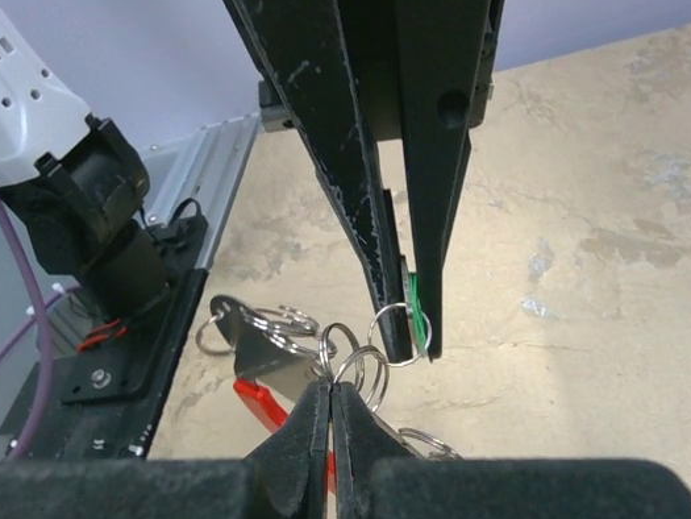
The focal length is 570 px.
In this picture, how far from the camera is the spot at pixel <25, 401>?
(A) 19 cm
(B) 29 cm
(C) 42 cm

(C) 42 cm

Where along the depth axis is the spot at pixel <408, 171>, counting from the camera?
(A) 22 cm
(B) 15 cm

(B) 15 cm

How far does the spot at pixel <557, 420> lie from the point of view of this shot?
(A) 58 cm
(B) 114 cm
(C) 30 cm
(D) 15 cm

(C) 30 cm

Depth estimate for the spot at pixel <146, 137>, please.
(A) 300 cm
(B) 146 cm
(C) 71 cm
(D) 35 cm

(C) 71 cm

